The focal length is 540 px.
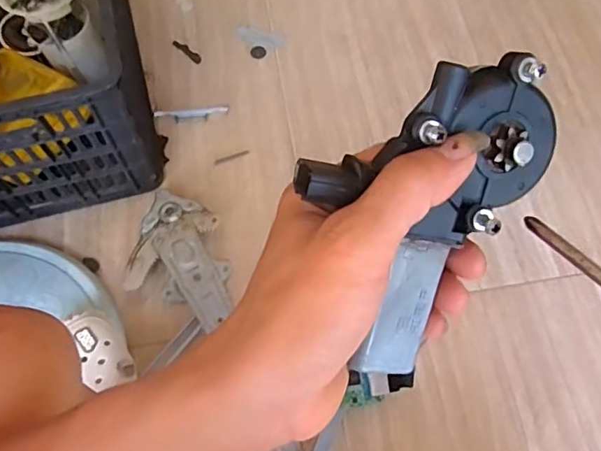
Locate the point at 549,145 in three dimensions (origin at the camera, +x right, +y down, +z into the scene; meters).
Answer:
(0.110, -0.036, 0.236)

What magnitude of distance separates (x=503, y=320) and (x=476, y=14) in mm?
574

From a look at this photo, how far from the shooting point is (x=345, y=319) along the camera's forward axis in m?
0.198

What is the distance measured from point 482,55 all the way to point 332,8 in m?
0.291

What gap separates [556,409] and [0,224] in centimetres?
82.3

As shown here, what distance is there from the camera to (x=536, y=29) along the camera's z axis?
97.2cm

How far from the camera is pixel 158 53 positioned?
949 mm

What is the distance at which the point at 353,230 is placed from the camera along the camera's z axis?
0.196 meters

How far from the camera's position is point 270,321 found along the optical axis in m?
0.200

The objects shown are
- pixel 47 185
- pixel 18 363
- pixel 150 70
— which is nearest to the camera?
pixel 18 363

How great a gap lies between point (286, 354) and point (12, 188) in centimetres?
68.6

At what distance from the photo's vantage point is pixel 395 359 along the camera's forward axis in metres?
0.245

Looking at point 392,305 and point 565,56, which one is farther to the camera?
point 565,56

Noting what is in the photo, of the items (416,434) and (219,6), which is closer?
(416,434)

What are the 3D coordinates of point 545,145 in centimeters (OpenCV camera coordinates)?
(10.8, -3.5, 23.6)

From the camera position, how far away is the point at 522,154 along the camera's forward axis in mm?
217

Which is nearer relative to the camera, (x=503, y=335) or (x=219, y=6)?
(x=503, y=335)

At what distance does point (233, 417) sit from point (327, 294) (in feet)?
0.184

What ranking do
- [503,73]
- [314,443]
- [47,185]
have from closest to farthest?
[503,73] < [314,443] < [47,185]

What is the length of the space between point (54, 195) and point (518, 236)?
68.9 cm

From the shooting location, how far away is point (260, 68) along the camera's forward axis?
3.110 ft

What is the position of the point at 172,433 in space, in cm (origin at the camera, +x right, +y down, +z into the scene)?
(-4.7, 7.6, 20.6)

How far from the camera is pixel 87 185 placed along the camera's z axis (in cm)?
80.2
